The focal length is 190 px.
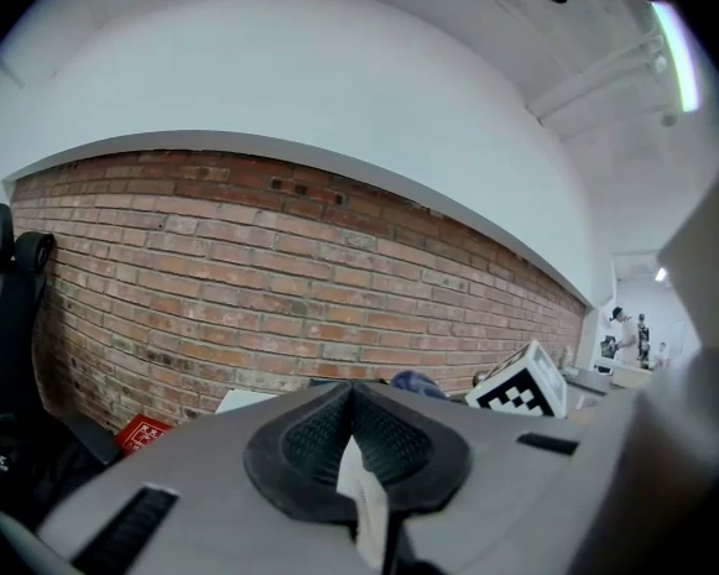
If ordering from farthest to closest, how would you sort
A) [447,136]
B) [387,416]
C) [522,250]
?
[522,250] > [447,136] > [387,416]

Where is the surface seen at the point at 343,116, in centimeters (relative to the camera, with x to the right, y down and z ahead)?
(-3.9, -46.4, 40.4)

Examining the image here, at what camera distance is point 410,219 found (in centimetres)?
62.8

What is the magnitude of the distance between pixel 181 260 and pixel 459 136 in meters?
1.007

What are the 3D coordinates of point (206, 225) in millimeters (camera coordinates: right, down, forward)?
(-444, -183, 435)

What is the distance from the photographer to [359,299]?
22.54 inches

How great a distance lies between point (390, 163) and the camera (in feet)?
1.460

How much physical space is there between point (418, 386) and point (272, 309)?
0.428 metres

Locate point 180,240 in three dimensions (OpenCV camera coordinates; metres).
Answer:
(-0.525, -0.142, 0.410)

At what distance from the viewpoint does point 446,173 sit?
0.503 metres

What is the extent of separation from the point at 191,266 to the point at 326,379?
52.7 centimetres

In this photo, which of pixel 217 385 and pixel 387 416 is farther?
pixel 217 385

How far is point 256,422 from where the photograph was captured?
5.6 cm

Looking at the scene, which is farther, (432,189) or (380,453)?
(432,189)

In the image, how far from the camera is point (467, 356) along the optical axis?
2.369 feet

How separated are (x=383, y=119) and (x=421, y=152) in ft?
0.492

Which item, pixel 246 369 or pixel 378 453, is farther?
pixel 246 369

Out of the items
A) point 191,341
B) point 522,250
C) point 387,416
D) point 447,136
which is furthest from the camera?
point 522,250

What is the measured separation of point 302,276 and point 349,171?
0.332 m

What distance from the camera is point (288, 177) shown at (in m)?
0.505

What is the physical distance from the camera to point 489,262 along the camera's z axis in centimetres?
76.0

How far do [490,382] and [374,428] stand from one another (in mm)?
116

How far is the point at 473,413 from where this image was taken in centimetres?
6.4
